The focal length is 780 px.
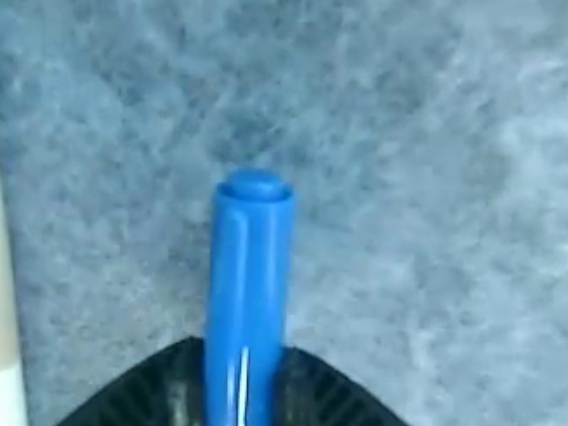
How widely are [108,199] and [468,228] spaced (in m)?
0.06

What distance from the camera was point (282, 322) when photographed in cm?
11.7

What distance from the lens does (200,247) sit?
0.445 feet

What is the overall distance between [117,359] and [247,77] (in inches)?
2.24

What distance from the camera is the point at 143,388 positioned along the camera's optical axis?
0.365 feet

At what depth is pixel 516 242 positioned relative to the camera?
136mm

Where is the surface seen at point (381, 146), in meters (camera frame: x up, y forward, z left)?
(0.011, 0.130, -0.016)

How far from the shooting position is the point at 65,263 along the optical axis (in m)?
0.14

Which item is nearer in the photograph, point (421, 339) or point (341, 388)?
point (341, 388)

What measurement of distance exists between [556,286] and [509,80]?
0.126 ft

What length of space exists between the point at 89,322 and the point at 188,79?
48 mm

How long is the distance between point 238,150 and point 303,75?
1.6 centimetres

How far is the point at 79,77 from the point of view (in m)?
0.13

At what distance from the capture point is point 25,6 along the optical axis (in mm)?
122

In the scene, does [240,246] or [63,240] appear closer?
[240,246]

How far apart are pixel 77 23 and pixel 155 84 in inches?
0.59

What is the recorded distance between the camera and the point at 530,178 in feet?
0.43

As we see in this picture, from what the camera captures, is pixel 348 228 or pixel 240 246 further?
pixel 348 228

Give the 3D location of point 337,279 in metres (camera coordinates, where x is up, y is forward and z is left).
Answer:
(-0.012, 0.138, -0.010)

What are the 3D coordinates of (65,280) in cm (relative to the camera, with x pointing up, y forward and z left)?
(-1.2, 13.8, 3.8)

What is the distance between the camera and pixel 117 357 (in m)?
0.14
